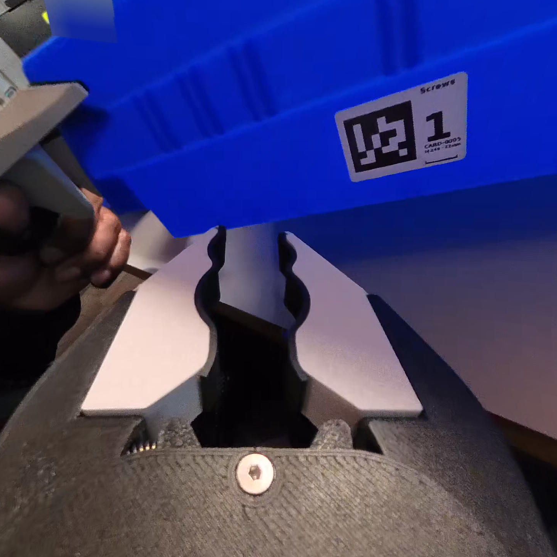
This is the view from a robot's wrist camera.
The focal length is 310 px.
Does the spot at (x=279, y=113) lie beyond 7 in of the camera? Reply YES or NO.
NO
How far away does the spot at (x=235, y=344) sit from the point where this was shot?
roughly 7.6 in
What is the distance between the spot at (x=22, y=229) and the spot at (x=381, y=334), measured point to point?
roughly 7.2 in
Can you tell how far the spot at (x=381, y=334) is from the camera?
roughly 3.4 in
Which one is less deep in the scene, the spot at (x=22, y=229) or the spot at (x=468, y=434)?
the spot at (x=468, y=434)
Find the depth of the spot at (x=489, y=78).
roughly 4.0 in
